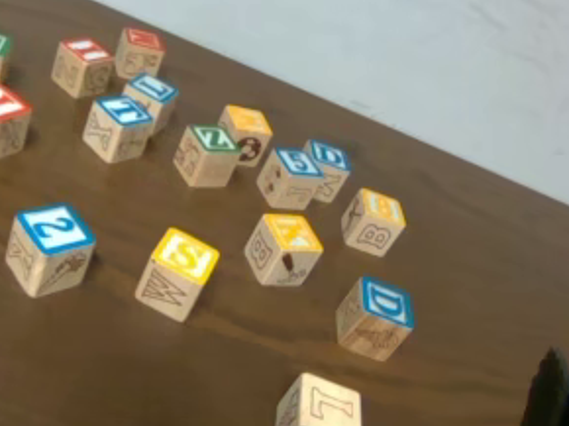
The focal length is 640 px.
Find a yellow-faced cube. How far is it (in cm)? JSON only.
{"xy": [183, 258], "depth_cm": 32.1}
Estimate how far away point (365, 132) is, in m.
0.591
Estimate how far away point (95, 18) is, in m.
0.567
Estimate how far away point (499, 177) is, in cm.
62.3
